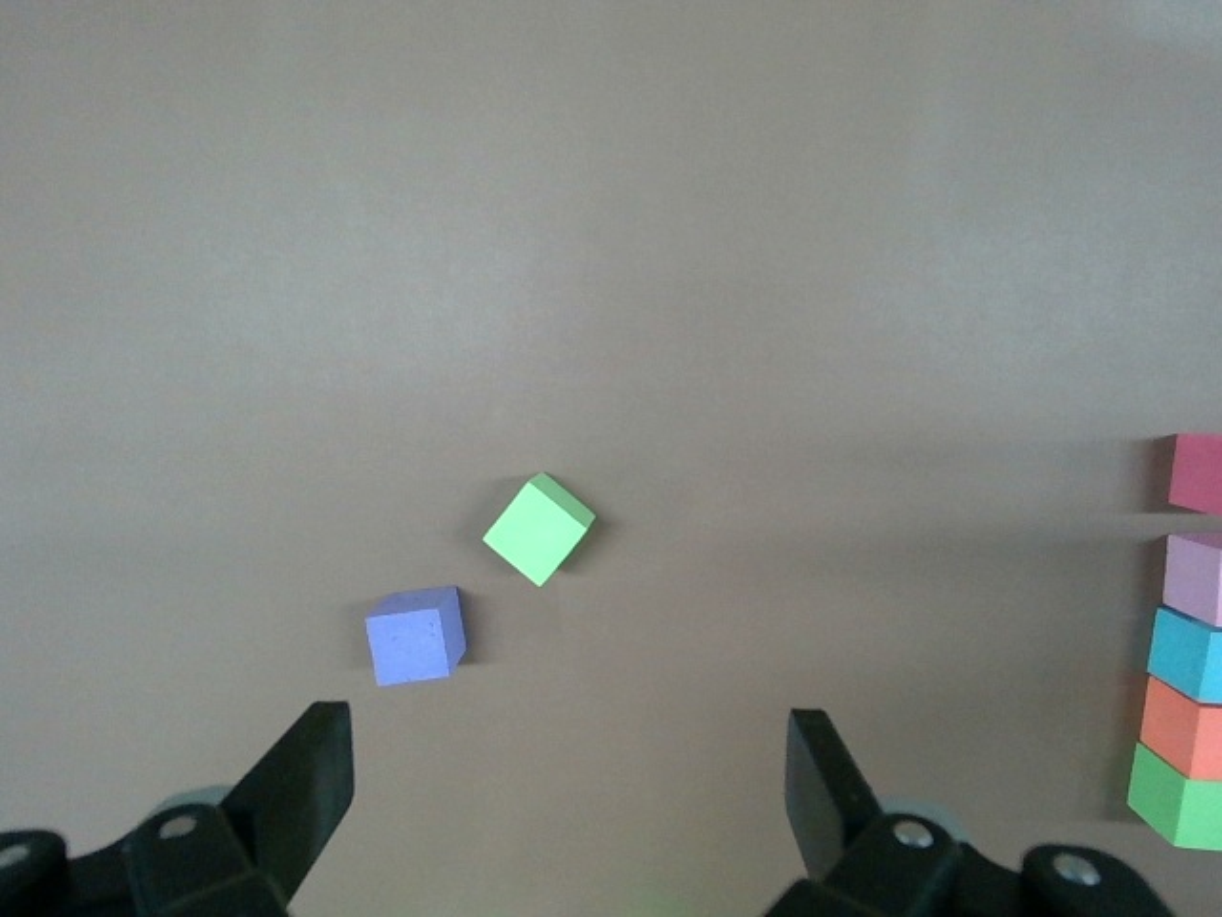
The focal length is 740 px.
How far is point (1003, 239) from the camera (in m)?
0.592
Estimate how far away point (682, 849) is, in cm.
68.5
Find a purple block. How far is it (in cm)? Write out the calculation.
Location: (417, 640)
Opposite edges: (368, 642), (463, 629)
Size in the image = √((463 - 368)² + (642 - 629)²) = 96 px
True size ≈ 7.8 cm
Distance from the camera = focal length · true size / size in the image = 740 · 7.8 / 96 = 60.1 cm
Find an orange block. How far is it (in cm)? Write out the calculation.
Location: (1180, 730)
Opposite edges: (1179, 771), (1187, 695)
Size in the image = √((1187 - 1179)² + (771 - 695)²) = 76 px
True size ≈ 6.3 cm
Distance from the camera = focal length · true size / size in the image = 740 · 6.3 / 76 = 61.3 cm
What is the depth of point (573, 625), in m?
0.655
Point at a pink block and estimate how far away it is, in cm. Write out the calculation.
Location: (1190, 497)
Opposite edges: (1195, 434), (1195, 509)
Size in the image = 509 - 434 = 75 px
True size ≈ 6.0 cm
Distance from the camera = focal length · true size / size in the image = 740 · 6.0 / 75 = 59.2 cm
